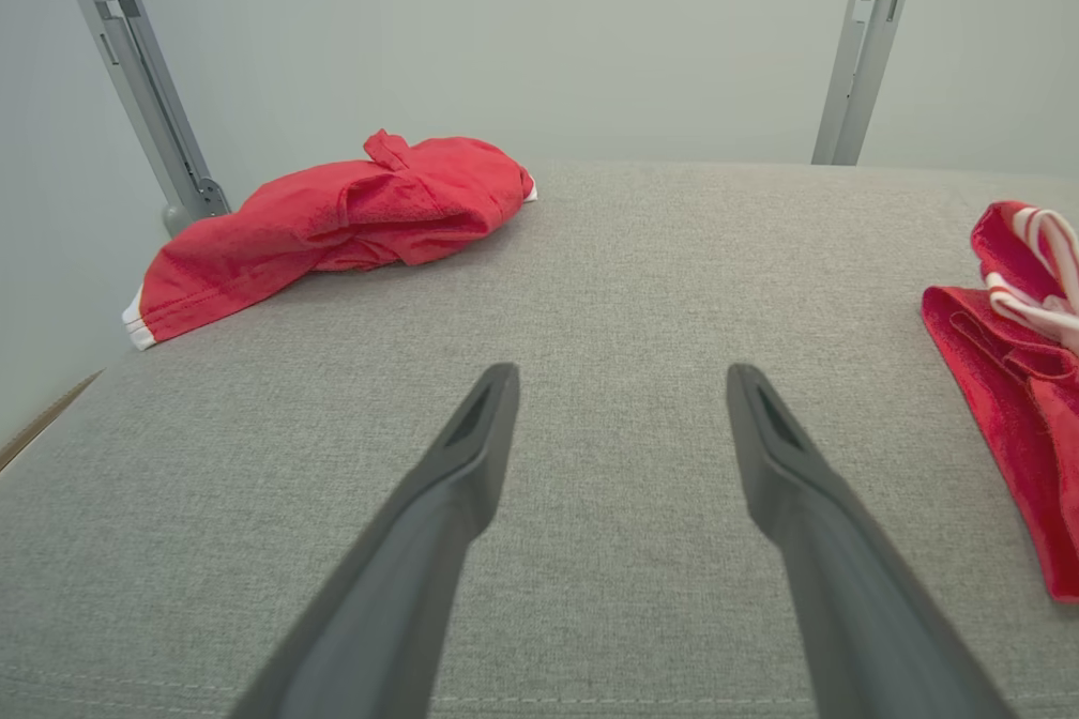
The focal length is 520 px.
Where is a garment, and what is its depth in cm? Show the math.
Location: (358, 215)
Edges: (144, 275), (514, 162)
Apparent span = √((514 - 144)² + (275 - 162)²) = 387 px
Real span ≈ 23.5 cm
Depth = focal length × real span / apparent span = 520 × 23.5 / 387 = 31.6 cm
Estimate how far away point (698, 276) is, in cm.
32.4
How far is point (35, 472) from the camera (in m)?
0.231
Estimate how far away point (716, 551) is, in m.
0.202
